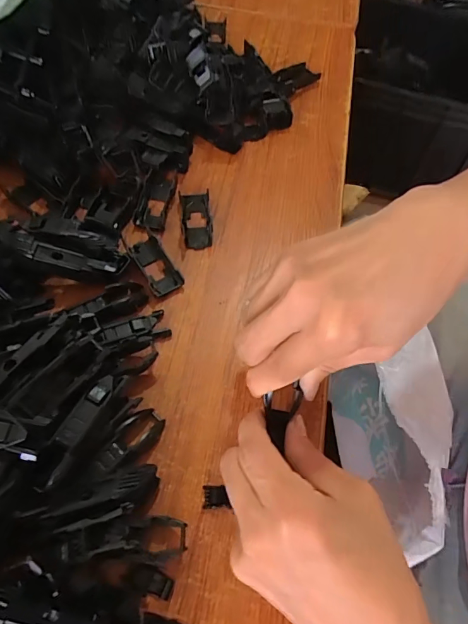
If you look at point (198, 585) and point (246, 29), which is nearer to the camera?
point (198, 585)

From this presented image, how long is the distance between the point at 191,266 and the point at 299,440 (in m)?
0.149

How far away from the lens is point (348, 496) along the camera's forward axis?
0.640 ft

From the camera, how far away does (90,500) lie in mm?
210

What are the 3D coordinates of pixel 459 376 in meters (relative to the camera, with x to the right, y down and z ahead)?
(0.225, 0.064, 0.406)

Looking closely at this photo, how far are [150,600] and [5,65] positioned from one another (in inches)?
14.52

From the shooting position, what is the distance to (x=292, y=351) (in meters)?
0.190

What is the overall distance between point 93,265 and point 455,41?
128.0 cm

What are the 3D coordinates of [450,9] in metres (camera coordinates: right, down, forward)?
(0.588, -0.826, 1.089)

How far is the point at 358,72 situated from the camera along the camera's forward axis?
109.0cm

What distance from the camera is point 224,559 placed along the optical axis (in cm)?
22.1

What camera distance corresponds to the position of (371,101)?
34.29 inches

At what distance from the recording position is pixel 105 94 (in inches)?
13.46

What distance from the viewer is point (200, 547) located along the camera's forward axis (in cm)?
22.3

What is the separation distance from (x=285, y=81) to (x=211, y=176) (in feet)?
0.473

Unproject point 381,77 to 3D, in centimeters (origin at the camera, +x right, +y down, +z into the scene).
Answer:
(41.4, -65.9, 113.4)

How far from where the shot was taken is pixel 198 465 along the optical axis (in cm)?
24.2

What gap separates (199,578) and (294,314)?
148 mm

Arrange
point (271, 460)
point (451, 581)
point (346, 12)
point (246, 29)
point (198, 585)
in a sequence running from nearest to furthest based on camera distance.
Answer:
point (271, 460) → point (198, 585) → point (451, 581) → point (246, 29) → point (346, 12)

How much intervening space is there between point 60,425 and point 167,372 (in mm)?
70

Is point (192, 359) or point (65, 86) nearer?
point (192, 359)

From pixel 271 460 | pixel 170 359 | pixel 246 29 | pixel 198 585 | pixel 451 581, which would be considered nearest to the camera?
pixel 271 460

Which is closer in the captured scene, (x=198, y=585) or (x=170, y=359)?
(x=198, y=585)
